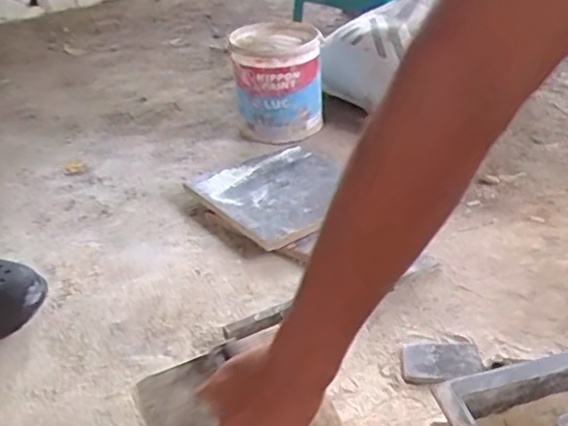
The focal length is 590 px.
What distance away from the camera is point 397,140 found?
0.32 metres

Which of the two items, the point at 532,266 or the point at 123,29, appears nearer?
the point at 532,266

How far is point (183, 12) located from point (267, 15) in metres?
0.27

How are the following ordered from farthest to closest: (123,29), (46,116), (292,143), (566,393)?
(123,29) > (46,116) > (292,143) > (566,393)

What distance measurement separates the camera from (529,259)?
847mm

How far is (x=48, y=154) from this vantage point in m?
1.10

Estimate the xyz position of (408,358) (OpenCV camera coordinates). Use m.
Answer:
(0.148, 0.172, 0.680)

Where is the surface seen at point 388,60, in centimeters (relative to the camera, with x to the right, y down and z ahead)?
(20.3, -29.6, 114.2)

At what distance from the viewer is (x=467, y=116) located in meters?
0.30

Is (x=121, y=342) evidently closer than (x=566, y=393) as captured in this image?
No

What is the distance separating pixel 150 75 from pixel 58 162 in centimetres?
40.8

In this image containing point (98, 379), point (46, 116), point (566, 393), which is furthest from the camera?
point (46, 116)

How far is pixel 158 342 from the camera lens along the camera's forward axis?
71.7cm

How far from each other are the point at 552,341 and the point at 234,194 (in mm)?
511

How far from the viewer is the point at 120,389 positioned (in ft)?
2.17

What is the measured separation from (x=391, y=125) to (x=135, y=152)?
84.5 cm

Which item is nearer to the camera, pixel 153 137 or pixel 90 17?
pixel 153 137

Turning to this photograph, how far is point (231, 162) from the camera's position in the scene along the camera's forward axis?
3.568 feet

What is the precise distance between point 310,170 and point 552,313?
455 mm

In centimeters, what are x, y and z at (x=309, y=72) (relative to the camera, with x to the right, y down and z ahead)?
(4.9, -26.1, 110.1)

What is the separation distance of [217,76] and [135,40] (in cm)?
32.5

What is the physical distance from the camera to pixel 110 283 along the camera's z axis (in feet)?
2.60

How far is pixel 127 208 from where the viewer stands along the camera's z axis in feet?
3.13
